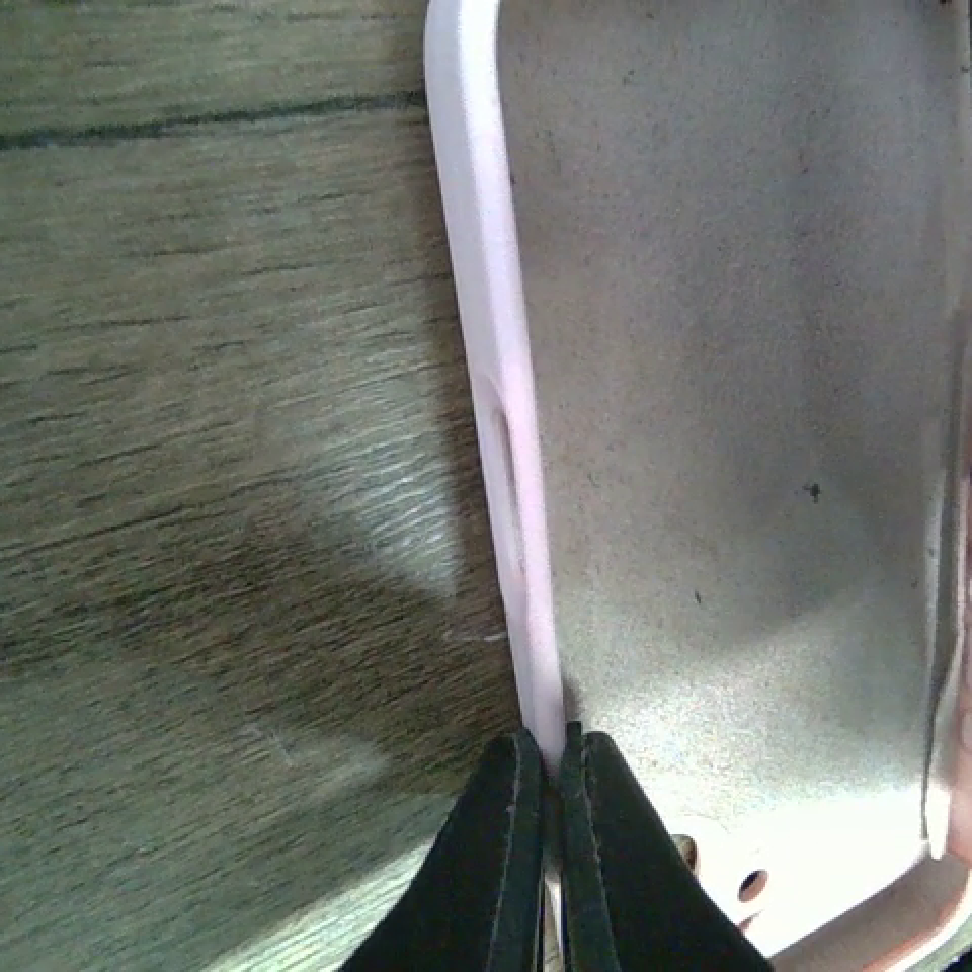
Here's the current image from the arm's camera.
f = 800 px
<question>How far vertically does the case seen at (740, 406) sit from the gripper's forward line, in the gripper's own frame, in m? Digits only. Use signs: + is up.</question>
<answer>+0.039</answer>
<question>Does the case seen at (740, 406) appear on the right-hand side relative to the gripper? Return a boolean.</question>
<answer>true</answer>
<question>How far forward of the tool tip is the case seen at (740, 406), along the tool axis, in m? Digits only.</question>
<answer>0.025</answer>
